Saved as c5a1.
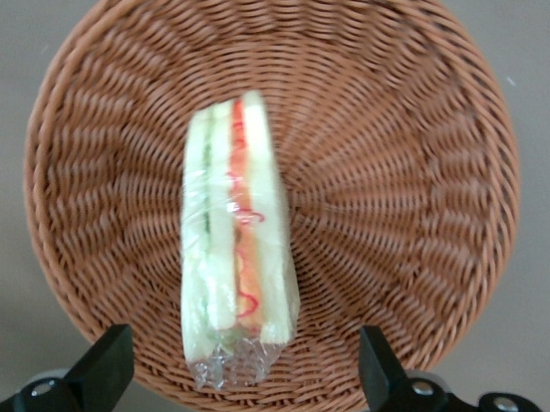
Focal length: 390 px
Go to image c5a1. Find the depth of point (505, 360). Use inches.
11.8
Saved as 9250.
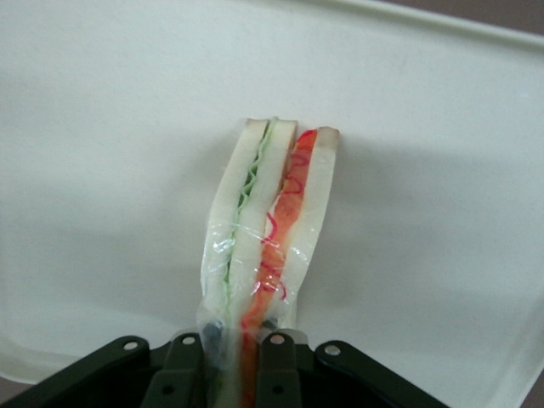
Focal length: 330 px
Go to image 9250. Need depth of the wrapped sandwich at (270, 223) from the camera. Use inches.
5.2
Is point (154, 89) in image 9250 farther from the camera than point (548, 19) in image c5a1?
nope
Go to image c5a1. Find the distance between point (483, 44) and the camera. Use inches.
9.9
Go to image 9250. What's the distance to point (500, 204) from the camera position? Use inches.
7.4
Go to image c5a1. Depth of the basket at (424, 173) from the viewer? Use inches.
10.2
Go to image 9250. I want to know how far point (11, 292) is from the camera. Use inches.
8.5
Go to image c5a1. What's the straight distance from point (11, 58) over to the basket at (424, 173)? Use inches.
11.6
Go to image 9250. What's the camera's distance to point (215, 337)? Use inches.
4.7
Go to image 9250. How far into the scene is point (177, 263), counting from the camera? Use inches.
8.2
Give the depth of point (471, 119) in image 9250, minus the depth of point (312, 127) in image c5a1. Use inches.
-3.4
